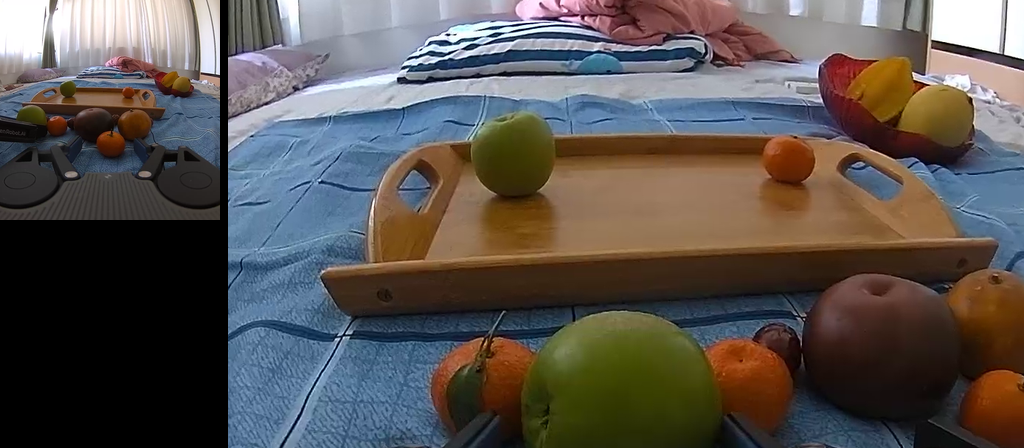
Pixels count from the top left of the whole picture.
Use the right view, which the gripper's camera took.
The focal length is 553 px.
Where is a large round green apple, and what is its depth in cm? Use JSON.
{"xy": [621, 409], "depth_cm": 13.4}
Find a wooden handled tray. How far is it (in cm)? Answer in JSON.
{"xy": [654, 273], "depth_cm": 25.6}
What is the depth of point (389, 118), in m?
0.612
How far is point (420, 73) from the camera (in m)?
1.116
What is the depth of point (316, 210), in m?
0.361
